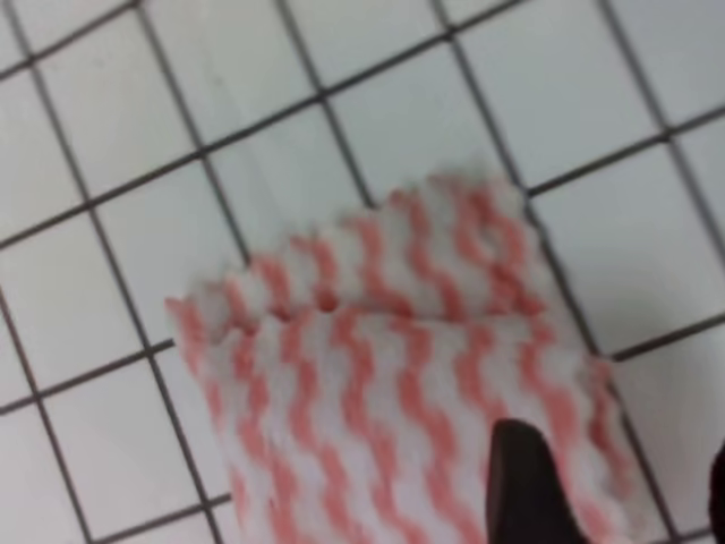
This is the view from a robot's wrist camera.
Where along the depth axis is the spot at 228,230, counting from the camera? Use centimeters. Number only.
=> 21
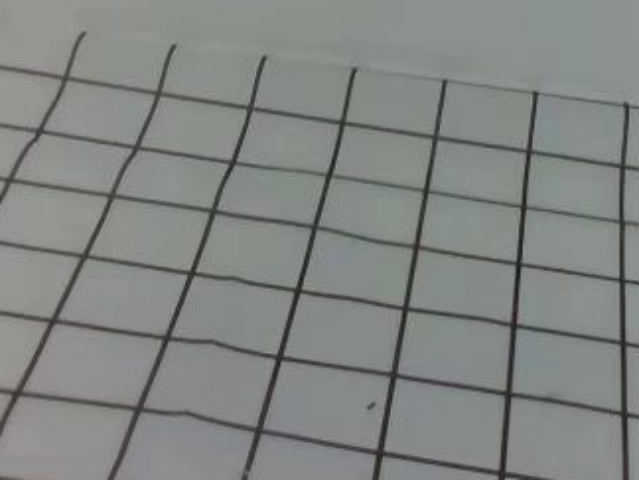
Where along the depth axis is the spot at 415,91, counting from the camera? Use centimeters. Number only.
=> 62
